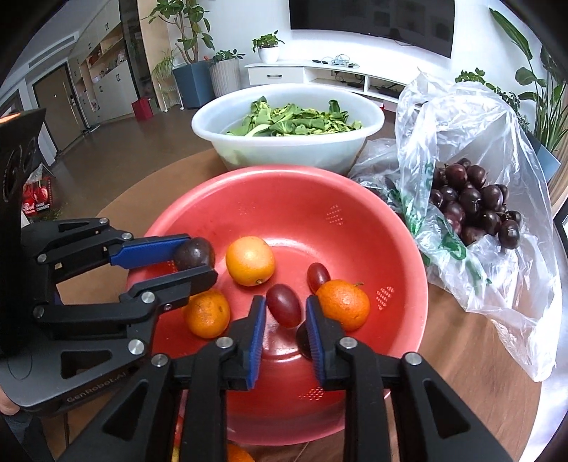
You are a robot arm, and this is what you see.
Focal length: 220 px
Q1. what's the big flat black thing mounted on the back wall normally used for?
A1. watching shows and movies

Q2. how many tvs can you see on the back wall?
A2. there is one tv on the back wall.

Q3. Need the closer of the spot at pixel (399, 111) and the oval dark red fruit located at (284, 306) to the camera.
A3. The oval dark red fruit located at (284, 306)

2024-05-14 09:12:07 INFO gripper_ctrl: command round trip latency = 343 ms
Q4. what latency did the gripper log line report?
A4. the log line reported a latency of 343 ms.

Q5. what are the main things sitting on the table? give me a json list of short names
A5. ["red bowl with holes holding fruit", "white bowl of green leaves", "clear plastic bag of dark grapes"]

